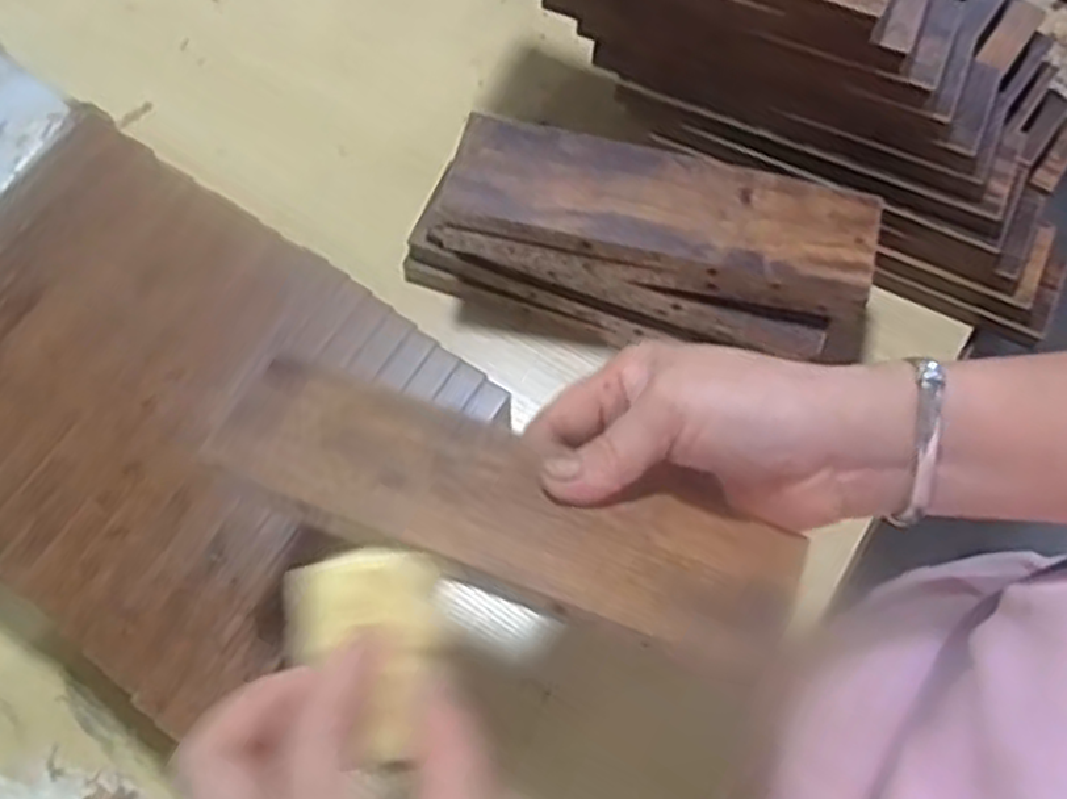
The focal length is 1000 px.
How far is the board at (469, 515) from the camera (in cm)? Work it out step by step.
Opposite edges: (237, 405), (793, 603)
Actual size ≈ 21.3 cm
Size in pixels = √((793 - 237)² + (603 - 405)²) = 590 px
Distance from the camera = focal length × actual size / size in pixels = 1000 × 21.3 / 590 = 36.1 cm
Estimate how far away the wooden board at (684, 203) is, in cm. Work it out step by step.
Opposite edges: (445, 172), (872, 263)
Actual size ≈ 22.1 cm
Size in pixels = √((872 - 445)² + (263 - 172)²) = 437 px
Distance from the camera = focal length × actual size / size in pixels = 1000 × 22.1 / 437 = 50.6 cm
